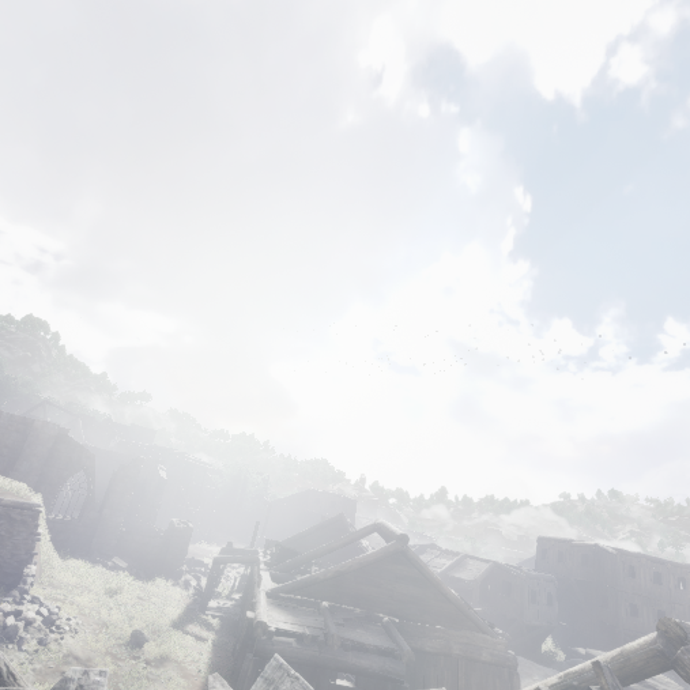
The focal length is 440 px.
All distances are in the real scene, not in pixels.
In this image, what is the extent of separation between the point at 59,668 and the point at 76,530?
14266 millimetres

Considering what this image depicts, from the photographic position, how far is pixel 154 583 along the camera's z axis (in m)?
24.6

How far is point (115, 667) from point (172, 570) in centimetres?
1522

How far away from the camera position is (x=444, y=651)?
14970mm

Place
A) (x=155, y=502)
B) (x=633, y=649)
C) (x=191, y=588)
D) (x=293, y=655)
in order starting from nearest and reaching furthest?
(x=633, y=649) < (x=293, y=655) < (x=191, y=588) < (x=155, y=502)

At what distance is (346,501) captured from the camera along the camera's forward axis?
212 ft

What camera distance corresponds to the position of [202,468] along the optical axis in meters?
52.7

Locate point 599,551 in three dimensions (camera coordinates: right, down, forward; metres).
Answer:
(21.42, 17.71, 37.52)

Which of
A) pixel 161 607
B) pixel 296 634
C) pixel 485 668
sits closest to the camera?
pixel 296 634

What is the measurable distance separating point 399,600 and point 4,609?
1327 cm

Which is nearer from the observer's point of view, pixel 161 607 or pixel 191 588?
pixel 161 607

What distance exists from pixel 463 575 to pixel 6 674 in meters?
33.9

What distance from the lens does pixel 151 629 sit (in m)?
17.4

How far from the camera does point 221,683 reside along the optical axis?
9.53m

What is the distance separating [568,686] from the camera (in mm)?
7082

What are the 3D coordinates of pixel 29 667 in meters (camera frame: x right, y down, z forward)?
(-9.32, 9.55, 12.14)

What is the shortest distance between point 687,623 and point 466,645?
1081 cm

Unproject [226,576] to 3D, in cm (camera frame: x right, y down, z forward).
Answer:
(-986, 1927, 3502)

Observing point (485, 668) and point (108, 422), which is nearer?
point (485, 668)

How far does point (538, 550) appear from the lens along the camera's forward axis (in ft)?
136

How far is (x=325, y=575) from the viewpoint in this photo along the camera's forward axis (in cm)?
1511

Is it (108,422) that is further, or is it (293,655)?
(108,422)

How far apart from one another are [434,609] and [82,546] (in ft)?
69.4
